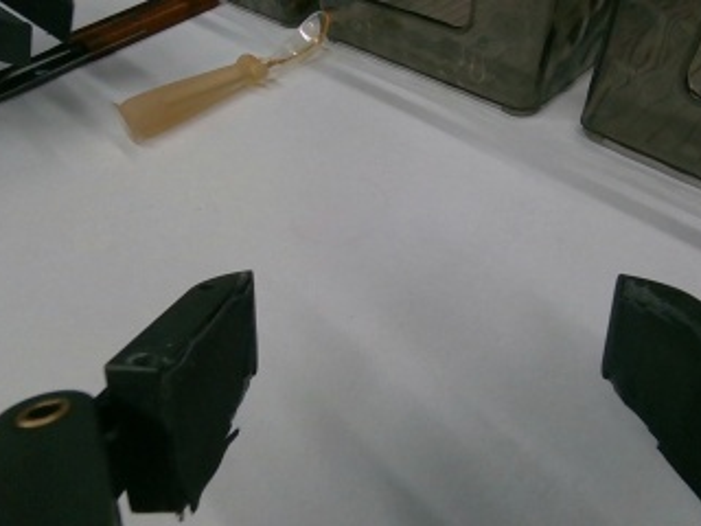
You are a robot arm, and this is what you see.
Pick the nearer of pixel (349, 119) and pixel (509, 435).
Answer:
pixel (509, 435)
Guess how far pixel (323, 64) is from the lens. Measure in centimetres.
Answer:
27.3 cm
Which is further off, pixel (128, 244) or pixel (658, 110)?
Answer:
pixel (128, 244)
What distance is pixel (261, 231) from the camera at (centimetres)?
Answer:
19.1 cm
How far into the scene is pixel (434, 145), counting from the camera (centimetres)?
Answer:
21.1 cm
